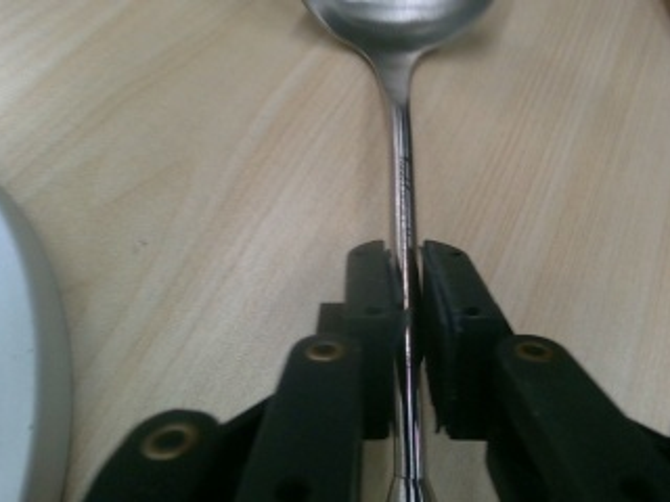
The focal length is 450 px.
[request] What is the distance between the surface at x=216, y=396 and the surface at x=375, y=333, measured point to point? Give it in meters.
[reply] It comes to 0.049 m.
[request] How far off is the surface at x=151, y=277 from whoever took this picture? Give it in meters.
[reply] 0.111 m or so.
[request] What's the length of the vector from the surface at x=514, y=139 to the surface at x=553, y=93? Give it in meters.
[reply] I get 0.026 m.
[request] How far off is the surface at x=514, y=139 from whoever took this picture? Give it in meters.
[reply] Around 0.136 m.
[request] Determine the additional camera distance of the surface at x=553, y=93 over the surface at x=216, y=396. Give it in meters.
[reply] About 0.044 m.
[request] Camera-to-surface at x=308, y=203 range? Give it in meters.
[reply] Estimated at 0.122 m.
[request] Is the surface at x=323, y=183 nearer the camera than the surface at x=375, y=333 is?
[reply] nope
